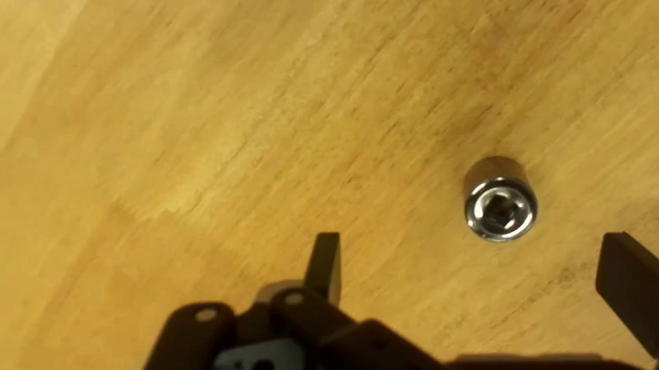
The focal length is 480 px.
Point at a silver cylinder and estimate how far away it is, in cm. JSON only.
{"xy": [501, 202], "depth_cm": 18.1}
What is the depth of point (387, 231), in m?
0.22
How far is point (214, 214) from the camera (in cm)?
22.9
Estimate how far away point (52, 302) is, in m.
0.26
